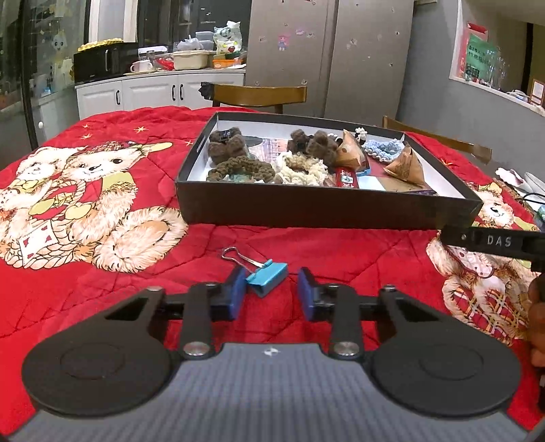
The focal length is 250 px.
<question>Which one is farther, camera-wise: the point at x=129, y=163 or the point at x=482, y=268?</question>
<answer>The point at x=129, y=163.</answer>
<question>Need the farther of the point at x=331, y=101 and the point at x=376, y=152 from the camera.</question>
<answer>The point at x=331, y=101.</answer>
<question>Which sits closer to the camera, the point at x=86, y=247 or the point at x=145, y=63, in this frame?</question>
<answer>The point at x=86, y=247.</answer>
<question>From this vantage point, how far off is the point at x=268, y=143?</question>
<answer>Approx. 35.2cm.</answer>
<question>How far are the point at x=268, y=143 and the point at x=376, y=152 from each other?</question>
<answer>Approx. 15.8cm.</answer>
